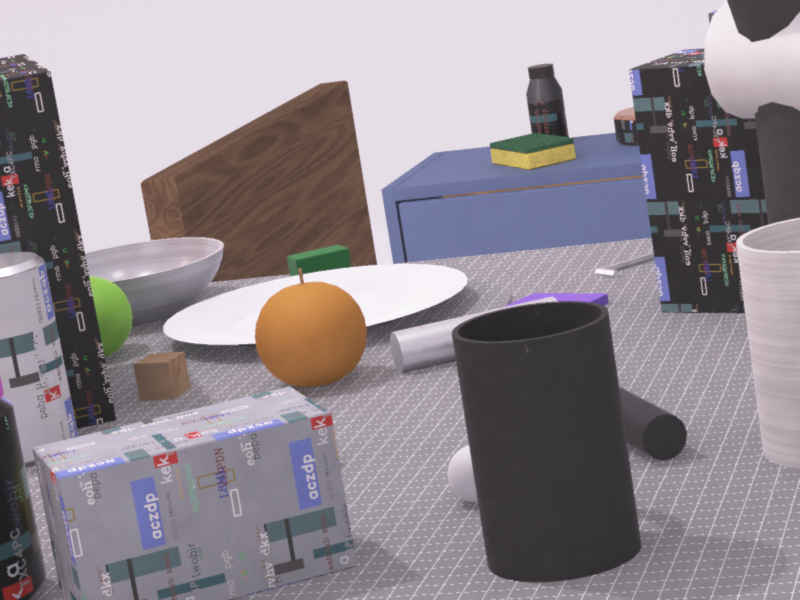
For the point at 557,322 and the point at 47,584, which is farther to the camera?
the point at 47,584

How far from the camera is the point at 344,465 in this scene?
1.304 m

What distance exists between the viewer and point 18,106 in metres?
1.438

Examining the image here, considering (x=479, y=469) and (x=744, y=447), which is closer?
(x=479, y=469)

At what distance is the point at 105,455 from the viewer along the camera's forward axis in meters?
1.097

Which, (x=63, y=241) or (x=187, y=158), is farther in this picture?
(x=187, y=158)

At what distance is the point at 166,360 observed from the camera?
1518 mm

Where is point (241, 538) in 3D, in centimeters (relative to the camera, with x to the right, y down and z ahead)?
(-7.5, 11.3, 110.6)

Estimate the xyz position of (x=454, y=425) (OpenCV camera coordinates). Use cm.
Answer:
(3.2, 7.3, 135.0)

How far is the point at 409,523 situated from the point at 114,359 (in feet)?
1.736

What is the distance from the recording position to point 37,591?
3.834 ft

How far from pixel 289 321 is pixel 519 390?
1.420 ft

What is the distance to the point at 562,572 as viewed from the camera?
106.2cm

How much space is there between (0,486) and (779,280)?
0.394m

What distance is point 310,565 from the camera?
1.119m

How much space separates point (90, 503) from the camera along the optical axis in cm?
107.8

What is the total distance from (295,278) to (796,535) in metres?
0.761
